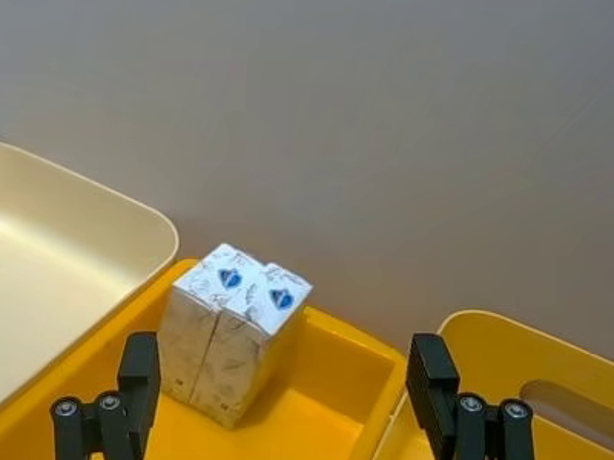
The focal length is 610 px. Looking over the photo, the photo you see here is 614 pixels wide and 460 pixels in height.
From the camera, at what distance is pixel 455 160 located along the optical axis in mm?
361

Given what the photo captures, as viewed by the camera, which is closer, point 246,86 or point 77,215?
point 246,86

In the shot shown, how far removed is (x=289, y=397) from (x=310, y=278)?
8.9cm

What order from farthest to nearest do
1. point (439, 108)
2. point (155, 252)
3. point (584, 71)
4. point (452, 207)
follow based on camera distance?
point (155, 252) → point (452, 207) → point (439, 108) → point (584, 71)

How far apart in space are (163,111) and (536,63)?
9.79 inches

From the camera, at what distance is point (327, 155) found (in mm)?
394

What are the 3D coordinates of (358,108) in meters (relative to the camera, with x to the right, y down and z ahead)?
(0.030, -0.074, 0.370)

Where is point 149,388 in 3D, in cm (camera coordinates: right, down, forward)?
(-4.0, 4.1, 15.2)

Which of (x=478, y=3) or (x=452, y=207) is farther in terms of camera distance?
(x=452, y=207)

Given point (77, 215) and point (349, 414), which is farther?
point (77, 215)

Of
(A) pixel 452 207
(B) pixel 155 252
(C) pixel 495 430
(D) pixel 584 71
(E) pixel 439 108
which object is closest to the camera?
(C) pixel 495 430

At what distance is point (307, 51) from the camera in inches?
14.49

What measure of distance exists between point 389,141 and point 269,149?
84 millimetres

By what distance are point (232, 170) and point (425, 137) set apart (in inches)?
5.56

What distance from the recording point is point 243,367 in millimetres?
373

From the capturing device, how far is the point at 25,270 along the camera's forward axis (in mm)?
495

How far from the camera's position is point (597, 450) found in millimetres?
395

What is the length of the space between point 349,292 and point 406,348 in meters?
0.056

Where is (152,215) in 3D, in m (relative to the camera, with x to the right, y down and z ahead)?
(-0.124, -0.012, 0.474)

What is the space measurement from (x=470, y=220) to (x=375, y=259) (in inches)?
2.79

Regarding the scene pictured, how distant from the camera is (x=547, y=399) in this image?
404mm

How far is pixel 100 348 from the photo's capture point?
0.357m

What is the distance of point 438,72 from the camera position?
342 mm
